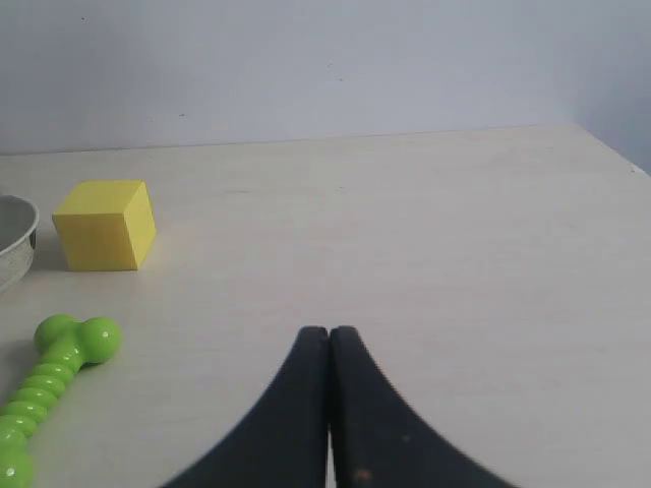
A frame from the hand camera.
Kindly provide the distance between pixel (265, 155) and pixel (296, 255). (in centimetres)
approx. 23 cm
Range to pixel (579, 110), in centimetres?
approx. 70 cm
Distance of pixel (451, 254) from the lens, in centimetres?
approx. 45 cm
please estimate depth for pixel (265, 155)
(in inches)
approx. 25 in
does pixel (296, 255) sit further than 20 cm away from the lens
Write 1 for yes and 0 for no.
1
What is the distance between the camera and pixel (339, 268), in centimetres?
approx. 43 cm
